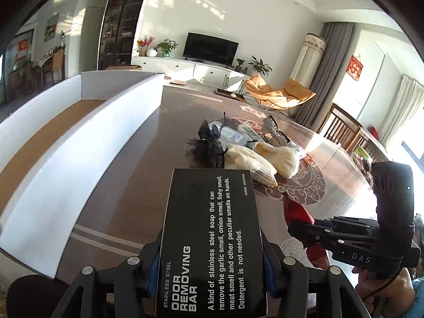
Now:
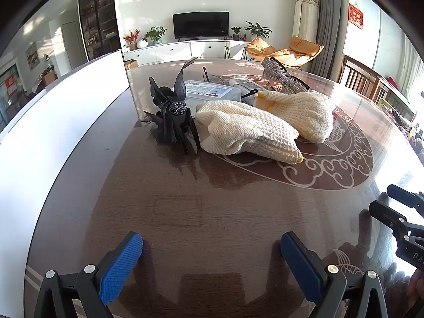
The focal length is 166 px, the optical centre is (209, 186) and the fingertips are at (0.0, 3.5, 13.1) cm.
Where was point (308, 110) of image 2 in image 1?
[284, 159]
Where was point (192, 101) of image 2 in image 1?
[223, 141]
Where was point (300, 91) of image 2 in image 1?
[283, 144]
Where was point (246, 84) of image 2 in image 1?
[249, 132]
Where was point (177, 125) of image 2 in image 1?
[216, 154]
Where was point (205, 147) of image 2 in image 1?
[227, 169]
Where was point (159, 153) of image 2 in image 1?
[191, 165]
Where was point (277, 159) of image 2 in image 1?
[263, 183]
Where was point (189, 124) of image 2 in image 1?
[221, 155]
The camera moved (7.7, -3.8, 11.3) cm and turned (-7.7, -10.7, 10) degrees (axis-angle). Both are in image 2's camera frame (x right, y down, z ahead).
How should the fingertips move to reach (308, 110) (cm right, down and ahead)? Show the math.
Match in image 1: (284, 159)
Lens distortion: too large to triangulate
Estimated depth: about 14.2 cm
Right of the camera: about 10.6 cm
Down from the camera: about -8.1 cm
Offset = (right, down, depth) - fingertips = (10.6, -8.1, 14.2) - (0.0, 3.5, 13.1) = (10.6, -11.6, 1.1) cm
Between the fingers? no
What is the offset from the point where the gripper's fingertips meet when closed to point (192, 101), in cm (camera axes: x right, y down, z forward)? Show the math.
Match in image 1: (223, 141)
Lens distortion: noticeable, but triangulation still works here
Without the rotation = (223, 141) rotated by (7.7, 10.7, -10) degrees = (246, 109)
Disparity in x = 246 - 192 = 54 px
Pixels from centre = 246 - 209 = 37 px
Depth = (focal length * move right - pixels from centre * move ahead) / disparity = (166 * 7.7 - 37 * 11.3) / 54 = (1278.2 - 418.1) / 54 = 860.1 / 54 = 15.9 cm
Right of the camera: about -1.8 cm
Down from the camera: about -8.9 cm
Offset = (right, down, depth) - fingertips = (-1.8, -8.9, 15.9) - (0.0, 3.5, 13.1) = (-1.8, -12.4, 2.8) cm
Between the fingers? no
